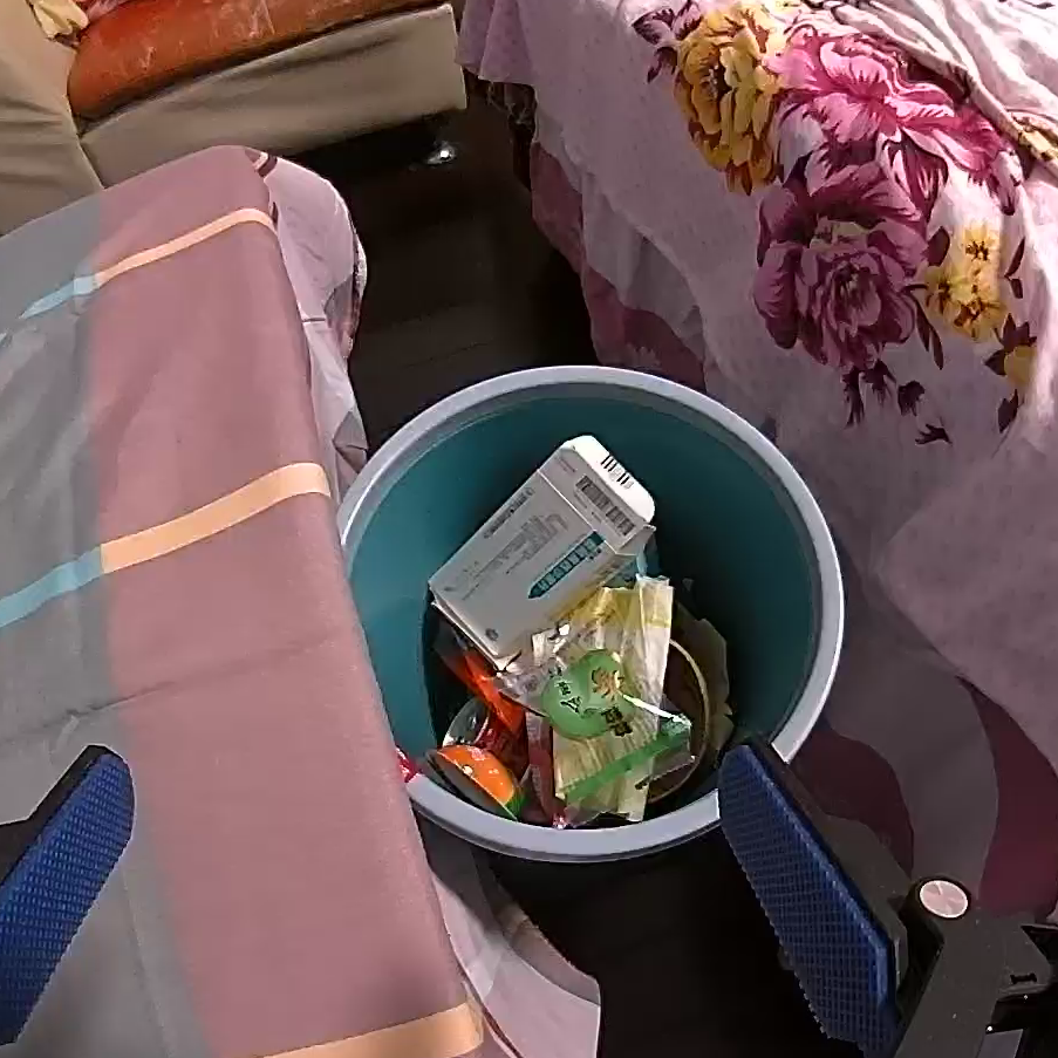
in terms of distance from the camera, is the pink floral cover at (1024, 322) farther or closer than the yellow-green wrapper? Closer.
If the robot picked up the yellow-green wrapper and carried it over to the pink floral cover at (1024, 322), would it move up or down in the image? Up.
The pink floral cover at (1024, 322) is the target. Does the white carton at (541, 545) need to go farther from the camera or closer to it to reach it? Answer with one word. Closer.
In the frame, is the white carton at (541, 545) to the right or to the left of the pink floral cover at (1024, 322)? Left.
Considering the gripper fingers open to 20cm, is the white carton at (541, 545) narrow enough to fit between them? Yes.
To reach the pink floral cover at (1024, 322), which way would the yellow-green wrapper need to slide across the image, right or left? Right.
